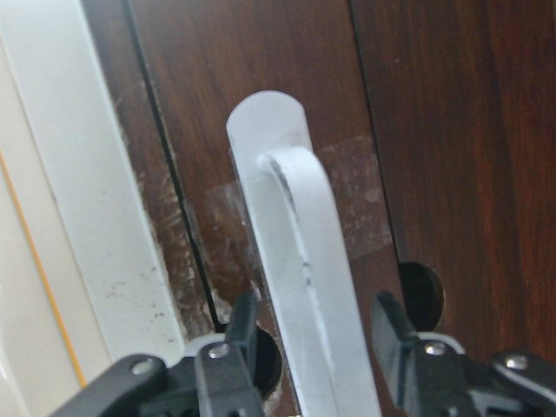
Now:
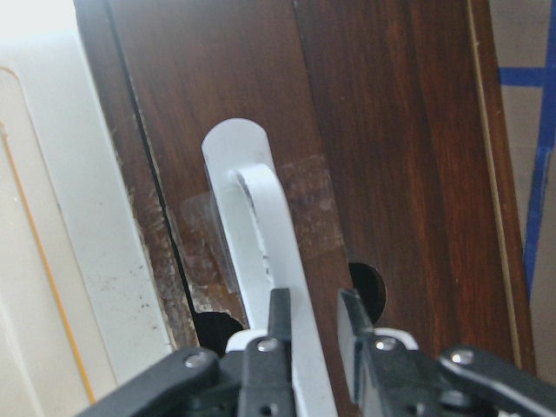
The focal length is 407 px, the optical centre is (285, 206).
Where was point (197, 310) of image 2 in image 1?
[221, 321]
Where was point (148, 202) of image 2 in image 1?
[161, 191]
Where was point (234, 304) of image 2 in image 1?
[265, 314]
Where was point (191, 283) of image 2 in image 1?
[214, 289]
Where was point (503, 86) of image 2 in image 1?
out of view
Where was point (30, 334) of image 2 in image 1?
[24, 349]
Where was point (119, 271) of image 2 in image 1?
[128, 274]
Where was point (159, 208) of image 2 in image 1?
[174, 199]
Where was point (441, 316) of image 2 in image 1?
[507, 324]
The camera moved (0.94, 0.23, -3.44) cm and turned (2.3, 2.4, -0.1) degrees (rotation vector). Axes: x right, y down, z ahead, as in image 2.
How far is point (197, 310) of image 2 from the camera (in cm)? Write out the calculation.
Same point in image 1: (221, 321)
Lens distortion: small
Corrected for the turn = (221, 321) rotated by (-2.3, -2.4, 0.1) degrees = (202, 340)
Disparity in y = 340 - 310 = 30 px
Pixels from centre = 340 - 206 = 134 px
Depth = (focal length * move down - pixels from centre * move ahead) / disparity = (407 * 0.23 - 134 * (-3.44)) / 30 = (93.61 - (-460.96)) / 30 = 554.57 / 30 = 18.5 cm
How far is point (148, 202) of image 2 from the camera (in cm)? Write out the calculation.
Same point in image 1: (161, 191)
Lens distortion: small
Corrected for the turn = (161, 191) rotated by (-2.3, -2.4, 0.1) degrees = (142, 207)
Disparity in x = 142 - 148 = -6 px, too small to triangulate
Depth: about 17.7 cm
